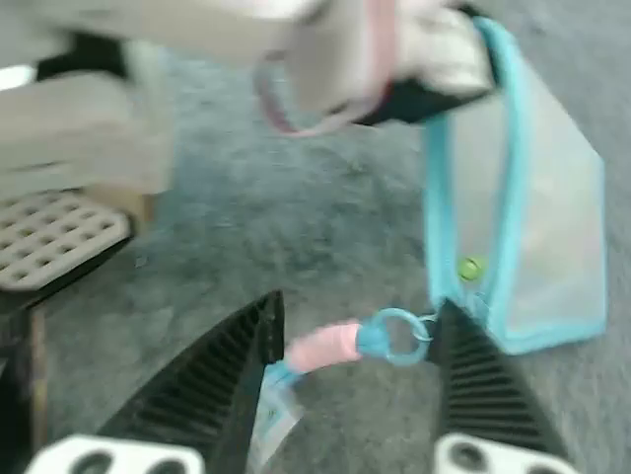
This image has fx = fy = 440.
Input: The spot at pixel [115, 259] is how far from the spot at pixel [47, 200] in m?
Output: approximately 0.042 m
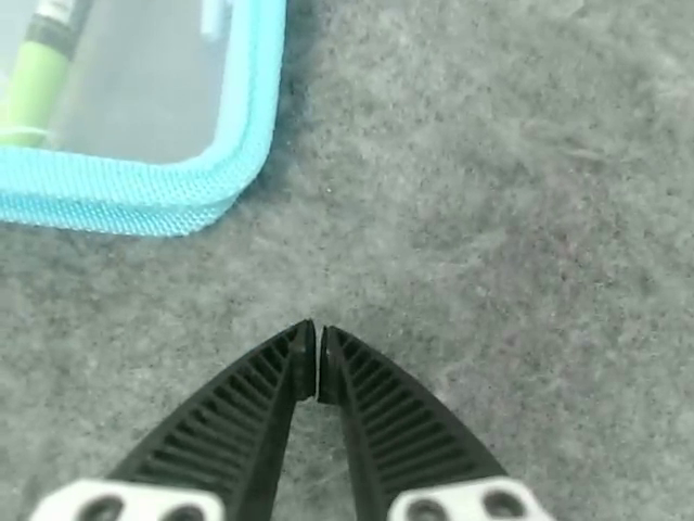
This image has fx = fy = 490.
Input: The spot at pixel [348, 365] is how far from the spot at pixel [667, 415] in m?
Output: approximately 0.106 m
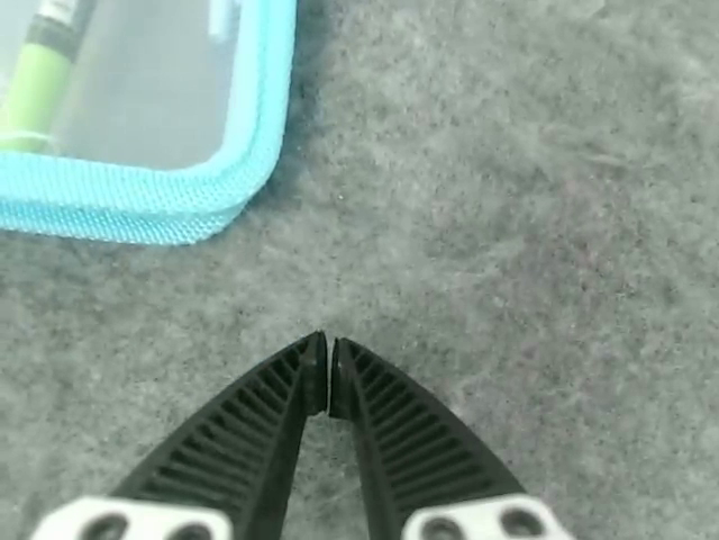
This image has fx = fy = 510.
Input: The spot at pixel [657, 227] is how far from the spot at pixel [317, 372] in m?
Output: approximately 0.112 m
